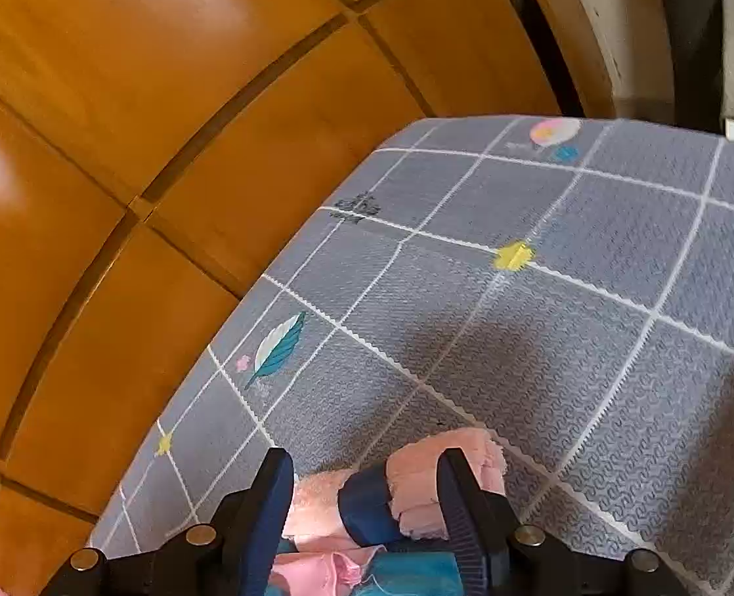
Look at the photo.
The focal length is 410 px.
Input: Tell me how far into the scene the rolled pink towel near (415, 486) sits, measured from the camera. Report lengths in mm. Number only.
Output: 168
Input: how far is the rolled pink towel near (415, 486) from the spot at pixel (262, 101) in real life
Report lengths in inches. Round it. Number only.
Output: 18
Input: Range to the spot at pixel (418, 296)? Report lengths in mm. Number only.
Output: 297
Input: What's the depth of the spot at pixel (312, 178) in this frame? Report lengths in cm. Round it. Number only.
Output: 50
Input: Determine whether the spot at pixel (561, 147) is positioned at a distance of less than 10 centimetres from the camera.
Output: no
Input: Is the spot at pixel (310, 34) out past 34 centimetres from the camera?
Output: yes
